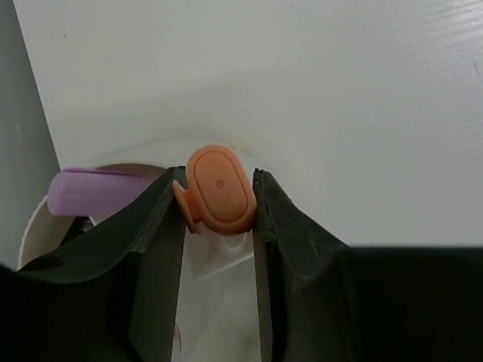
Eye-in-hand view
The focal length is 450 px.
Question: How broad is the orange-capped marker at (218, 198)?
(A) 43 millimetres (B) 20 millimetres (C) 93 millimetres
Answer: (B) 20 millimetres

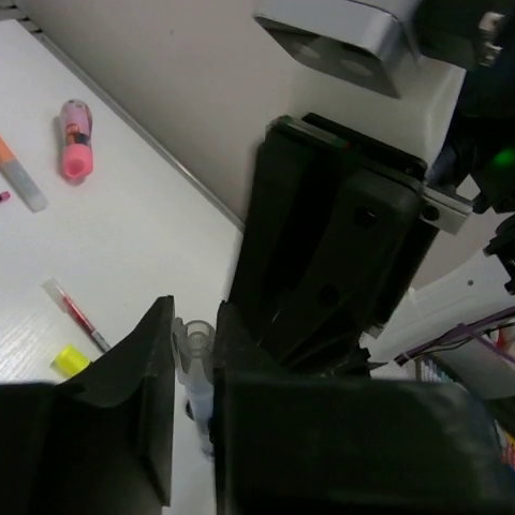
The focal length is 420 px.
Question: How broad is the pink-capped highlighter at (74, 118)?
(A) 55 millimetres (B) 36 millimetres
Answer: (B) 36 millimetres

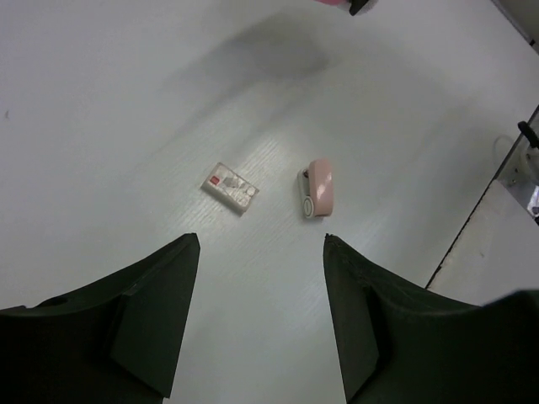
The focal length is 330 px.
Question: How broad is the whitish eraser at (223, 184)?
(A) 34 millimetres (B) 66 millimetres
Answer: (A) 34 millimetres

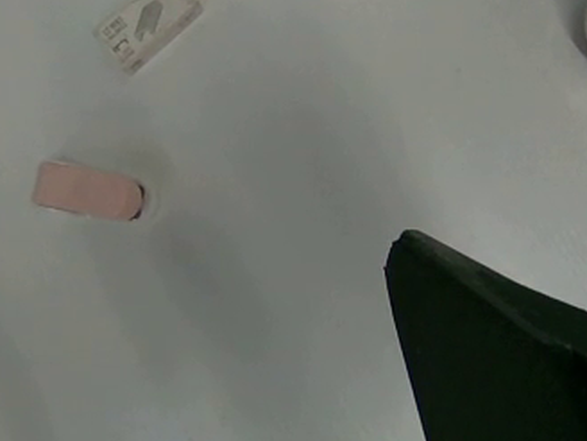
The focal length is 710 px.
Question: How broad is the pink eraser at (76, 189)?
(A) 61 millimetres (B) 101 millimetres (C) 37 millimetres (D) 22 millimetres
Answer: (D) 22 millimetres

